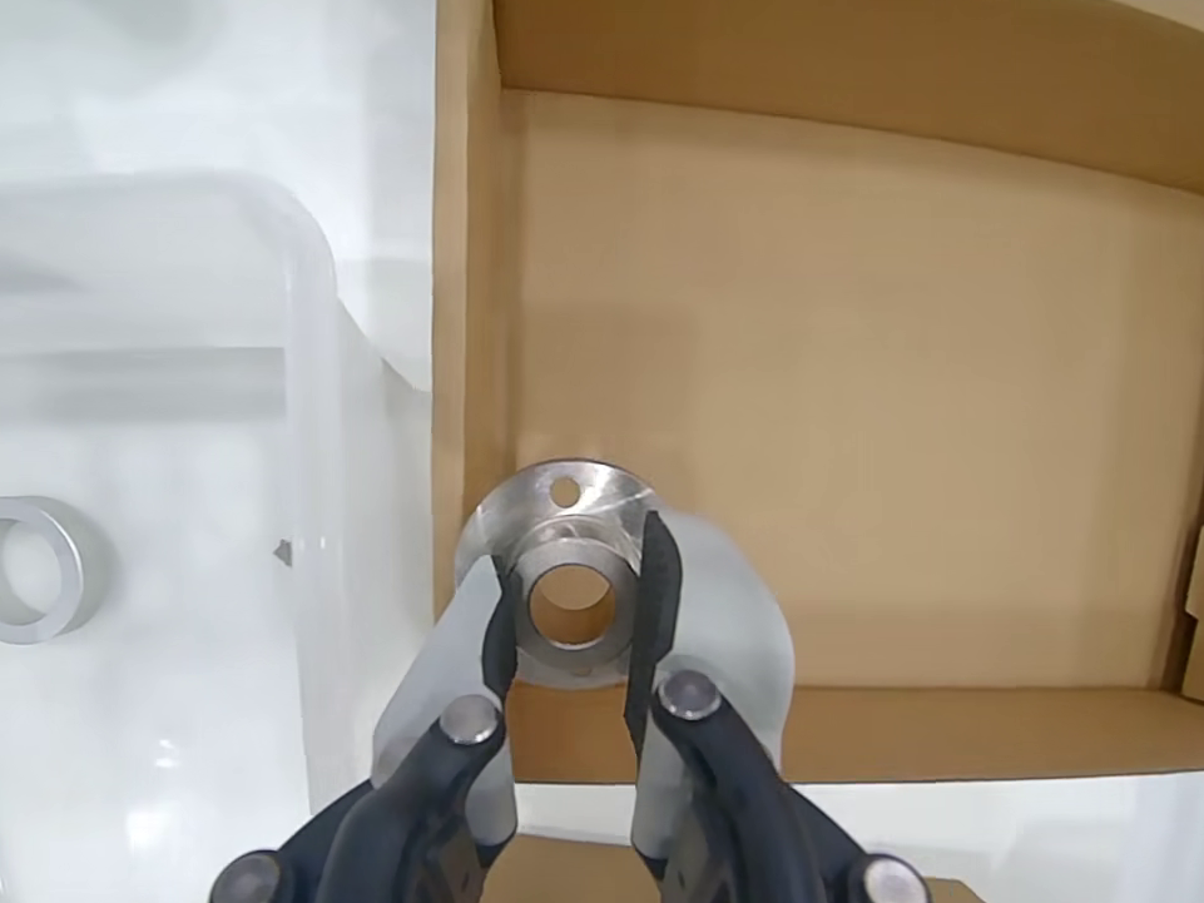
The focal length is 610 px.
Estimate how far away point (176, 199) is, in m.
0.11
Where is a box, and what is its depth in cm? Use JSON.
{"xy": [1007, 298], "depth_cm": 22.0}
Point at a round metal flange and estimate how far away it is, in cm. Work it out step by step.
Location: (556, 514)
Endpoints: (528, 681), (569, 459)
Size in the image = sqrt((569 - 528)**2 + (681 - 459)**2) = 226 px
Actual size ~ 4.7 cm
Depth = focal length * actual size / size in the image = 610 * 4.7 / 226 = 12.7 cm
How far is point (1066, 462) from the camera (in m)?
0.23
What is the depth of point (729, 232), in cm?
21.2
